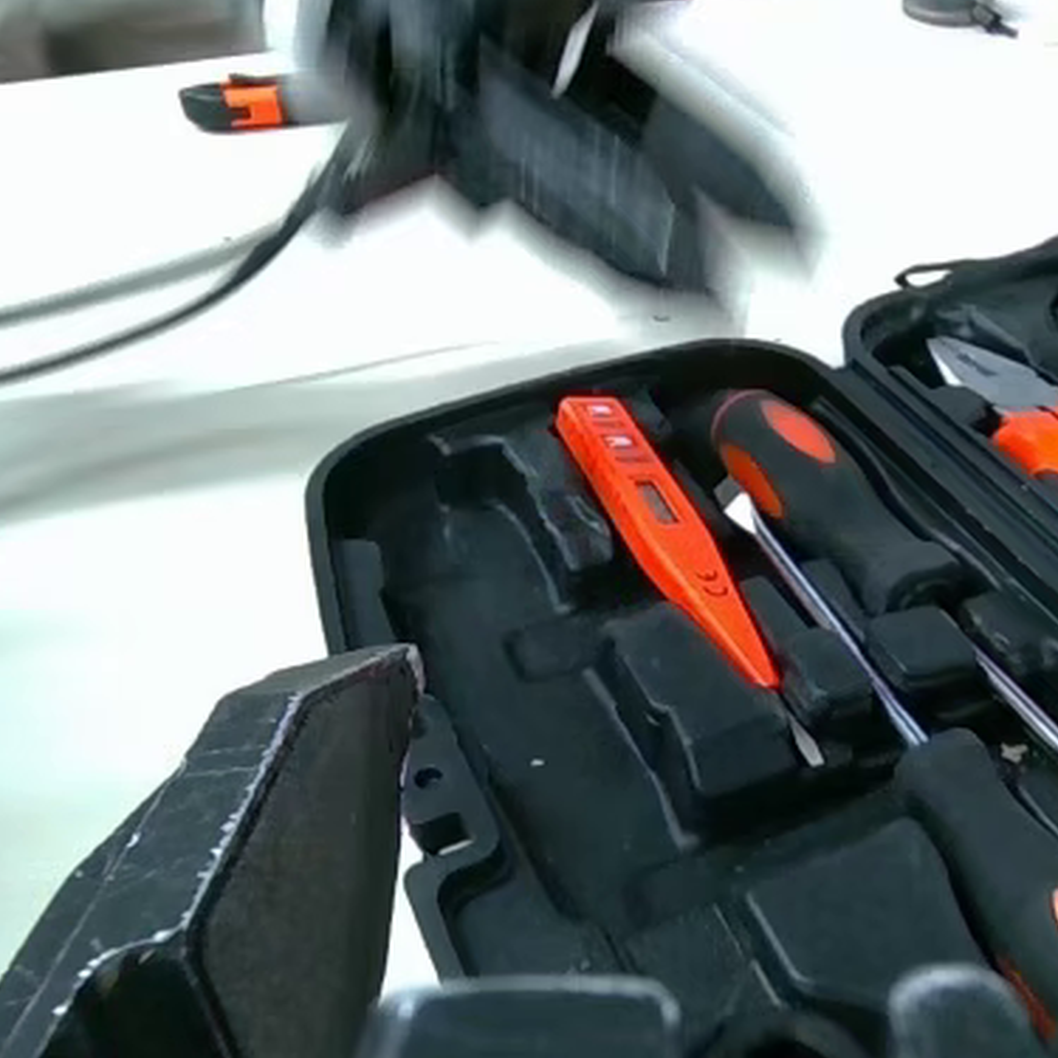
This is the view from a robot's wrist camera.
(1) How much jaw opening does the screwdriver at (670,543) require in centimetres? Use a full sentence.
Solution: The true width of the screwdriver at (670,543) is 1.7cm.
